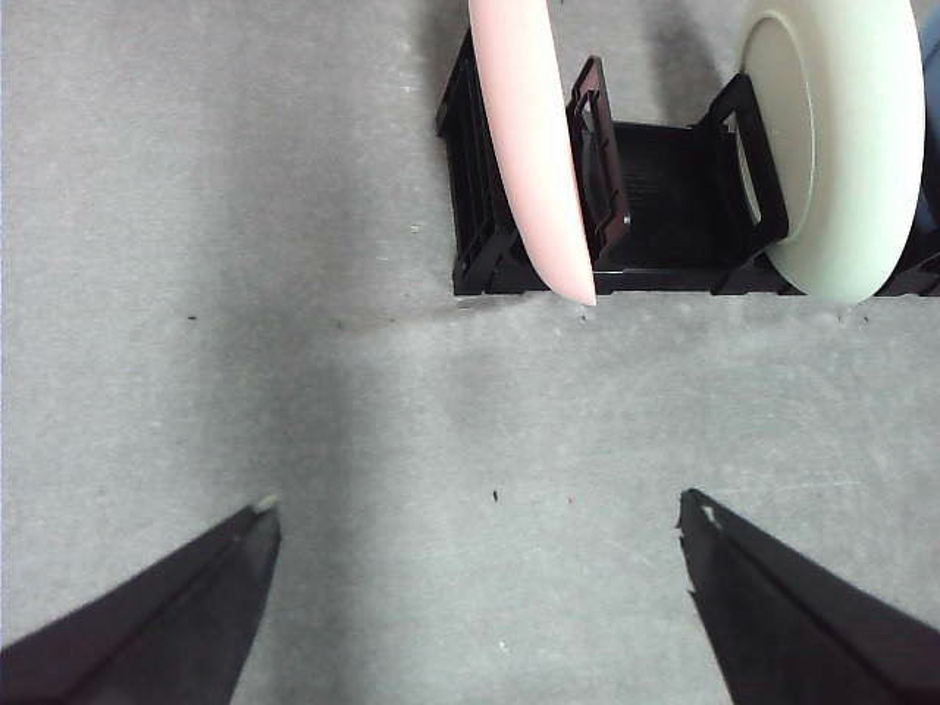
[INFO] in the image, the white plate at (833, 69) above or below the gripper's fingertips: above
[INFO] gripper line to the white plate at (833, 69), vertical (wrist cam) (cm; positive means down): -8.5
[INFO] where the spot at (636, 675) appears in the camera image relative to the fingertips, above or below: below
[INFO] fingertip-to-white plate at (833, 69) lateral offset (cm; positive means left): -15.1
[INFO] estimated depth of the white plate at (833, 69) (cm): 28.8
